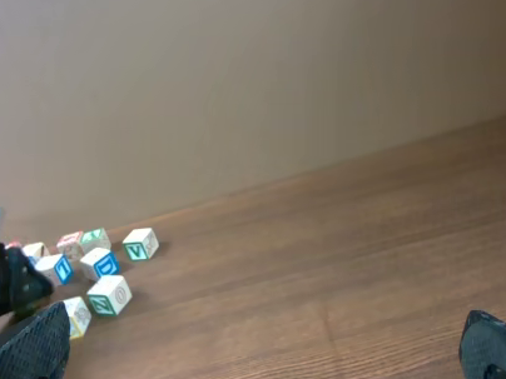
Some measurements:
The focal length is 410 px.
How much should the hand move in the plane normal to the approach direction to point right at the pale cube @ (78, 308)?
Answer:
19.4 cm to the left / 22.1 cm down
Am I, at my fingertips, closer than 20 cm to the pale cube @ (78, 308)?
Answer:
nope
